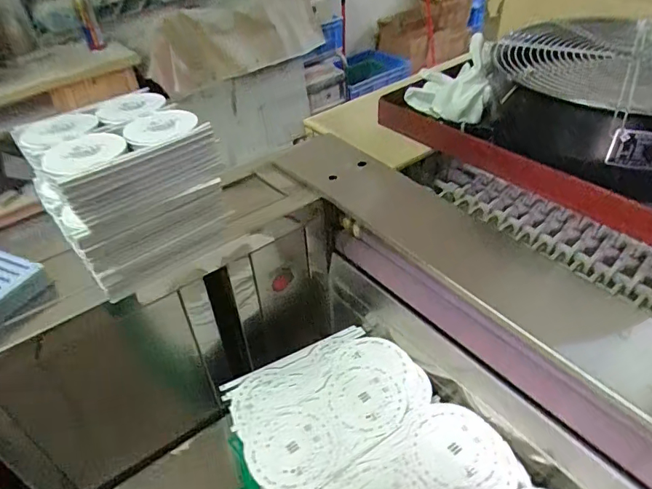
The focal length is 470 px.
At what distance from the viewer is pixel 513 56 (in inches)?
22.65

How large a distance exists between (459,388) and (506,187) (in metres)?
0.291

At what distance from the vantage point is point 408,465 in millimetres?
480

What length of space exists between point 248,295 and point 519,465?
41.4 centimetres

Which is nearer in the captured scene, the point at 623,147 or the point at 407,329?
the point at 623,147

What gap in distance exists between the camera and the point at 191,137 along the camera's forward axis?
408 mm

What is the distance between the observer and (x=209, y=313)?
677 millimetres

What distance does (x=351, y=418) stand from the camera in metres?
0.525

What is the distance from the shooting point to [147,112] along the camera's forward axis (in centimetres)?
44.7

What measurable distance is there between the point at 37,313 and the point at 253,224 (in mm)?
237

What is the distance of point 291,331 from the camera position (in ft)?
2.259

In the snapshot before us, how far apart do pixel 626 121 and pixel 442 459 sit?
388 millimetres

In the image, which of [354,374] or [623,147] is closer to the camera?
[623,147]

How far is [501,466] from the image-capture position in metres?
0.472

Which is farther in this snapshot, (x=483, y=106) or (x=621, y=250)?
(x=483, y=106)

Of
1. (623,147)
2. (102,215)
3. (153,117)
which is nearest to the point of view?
(102,215)

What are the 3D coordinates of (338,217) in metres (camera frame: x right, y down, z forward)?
(0.017, -0.035, 0.609)

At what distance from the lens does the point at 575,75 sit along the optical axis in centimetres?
53.7

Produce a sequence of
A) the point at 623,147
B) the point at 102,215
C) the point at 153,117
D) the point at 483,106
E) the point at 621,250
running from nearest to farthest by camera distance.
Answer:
1. the point at 102,215
2. the point at 153,117
3. the point at 623,147
4. the point at 621,250
5. the point at 483,106

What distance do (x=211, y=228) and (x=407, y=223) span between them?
0.291 metres

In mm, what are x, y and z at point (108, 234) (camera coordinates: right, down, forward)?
(-185, -8, 399)

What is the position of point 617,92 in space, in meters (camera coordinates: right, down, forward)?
(0.306, -0.159, 0.491)
